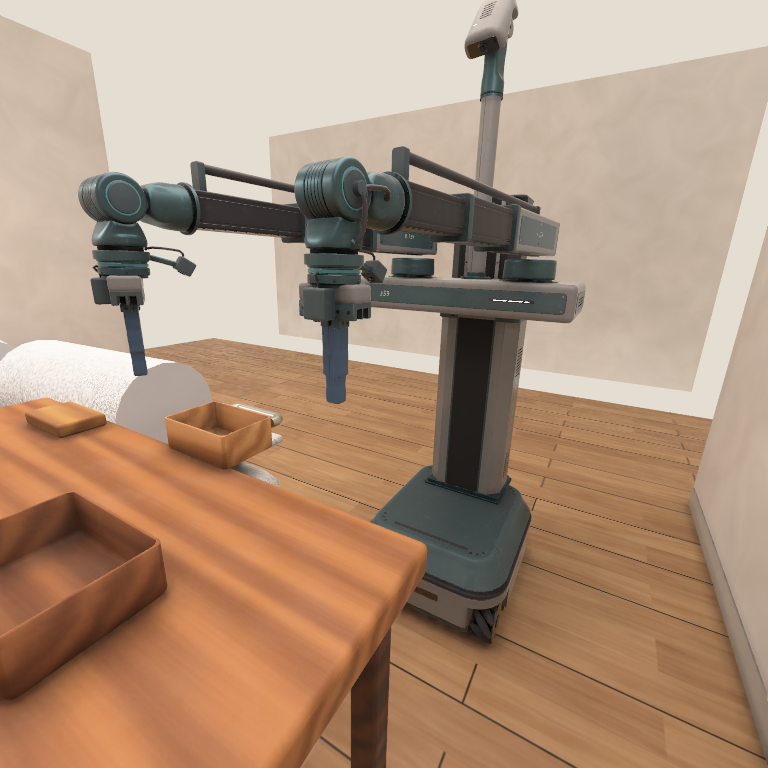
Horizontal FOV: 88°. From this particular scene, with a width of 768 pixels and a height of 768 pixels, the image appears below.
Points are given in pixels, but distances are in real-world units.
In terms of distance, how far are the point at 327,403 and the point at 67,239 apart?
265.8 centimetres

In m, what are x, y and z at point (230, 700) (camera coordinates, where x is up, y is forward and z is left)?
(-0.205, 0.254, 0.099)

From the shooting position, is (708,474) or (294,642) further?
(708,474)

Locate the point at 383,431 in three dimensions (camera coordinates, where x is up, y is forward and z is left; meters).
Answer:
(-0.316, 2.613, 0.003)

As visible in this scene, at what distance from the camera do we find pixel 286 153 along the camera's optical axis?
526.5 centimetres

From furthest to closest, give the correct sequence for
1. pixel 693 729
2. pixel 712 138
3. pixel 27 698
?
pixel 712 138, pixel 693 729, pixel 27 698

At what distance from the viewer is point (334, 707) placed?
0.277 m

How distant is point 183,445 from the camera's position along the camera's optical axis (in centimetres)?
57.0

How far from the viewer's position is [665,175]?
3.398 m

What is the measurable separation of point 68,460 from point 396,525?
921 millimetres

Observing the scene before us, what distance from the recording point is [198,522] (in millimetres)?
427

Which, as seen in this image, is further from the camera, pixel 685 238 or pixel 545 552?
pixel 685 238

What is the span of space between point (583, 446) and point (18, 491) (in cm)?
262.8

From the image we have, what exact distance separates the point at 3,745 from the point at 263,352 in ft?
15.806

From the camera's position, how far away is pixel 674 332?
362.7 centimetres

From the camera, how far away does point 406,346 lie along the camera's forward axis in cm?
505.2

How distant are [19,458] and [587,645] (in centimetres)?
142.7

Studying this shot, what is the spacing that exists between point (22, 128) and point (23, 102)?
0.616 feet

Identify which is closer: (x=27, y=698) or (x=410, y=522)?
(x=27, y=698)

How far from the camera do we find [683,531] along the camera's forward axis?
5.500 ft

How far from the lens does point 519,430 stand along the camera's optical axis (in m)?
2.687

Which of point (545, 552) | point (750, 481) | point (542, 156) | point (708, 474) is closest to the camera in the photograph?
point (750, 481)

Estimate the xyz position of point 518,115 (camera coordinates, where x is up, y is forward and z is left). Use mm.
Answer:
(2622, 3835, -1313)
